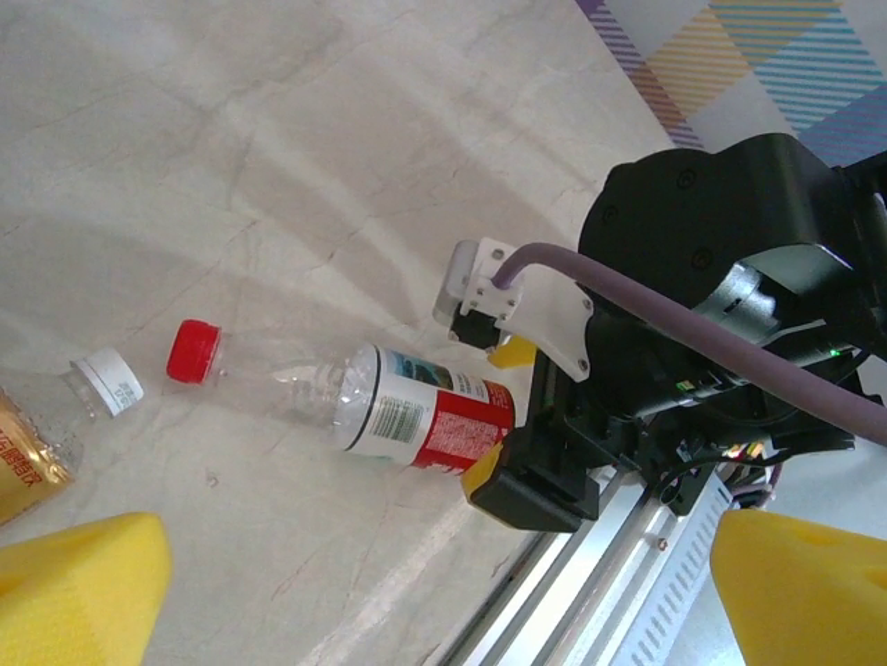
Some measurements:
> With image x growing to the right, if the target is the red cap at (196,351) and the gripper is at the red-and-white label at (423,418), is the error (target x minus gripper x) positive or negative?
Negative.
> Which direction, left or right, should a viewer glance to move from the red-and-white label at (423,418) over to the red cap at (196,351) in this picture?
Left.
